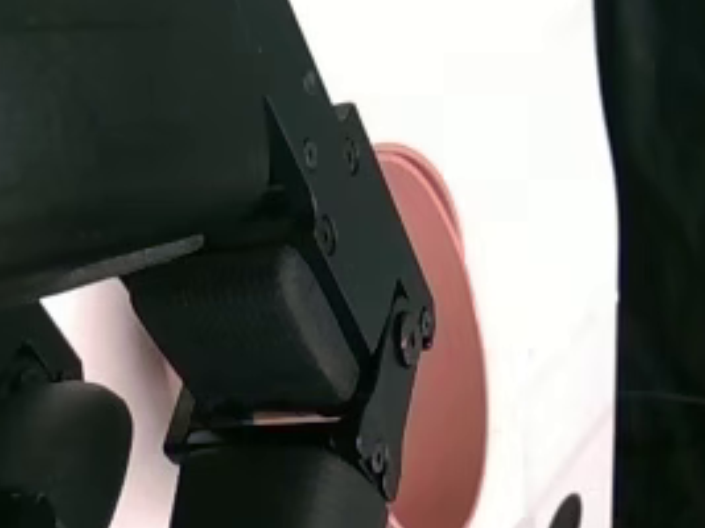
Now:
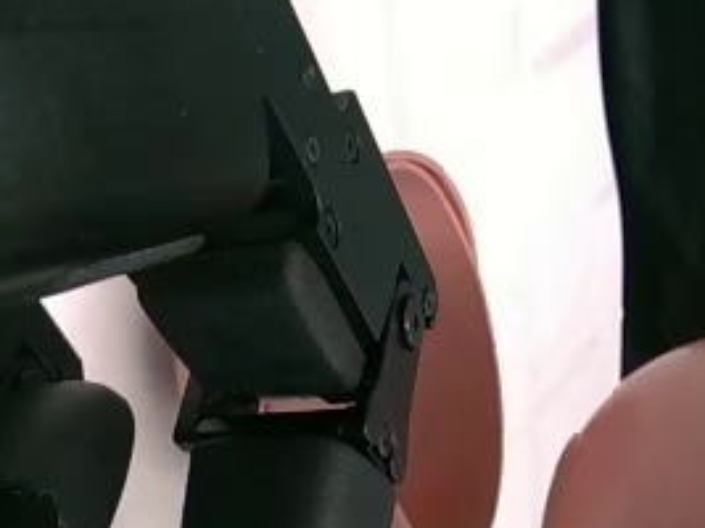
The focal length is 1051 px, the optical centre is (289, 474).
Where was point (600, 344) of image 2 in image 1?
[595, 322]
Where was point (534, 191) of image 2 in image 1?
[529, 173]
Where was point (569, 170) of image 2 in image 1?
[564, 151]
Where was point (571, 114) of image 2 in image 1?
[567, 96]
